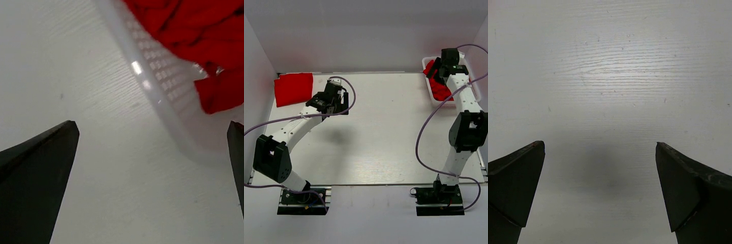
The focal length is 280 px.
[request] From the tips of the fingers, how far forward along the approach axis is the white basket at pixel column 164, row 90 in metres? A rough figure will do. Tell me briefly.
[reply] 0.08 m in the pointing direction.
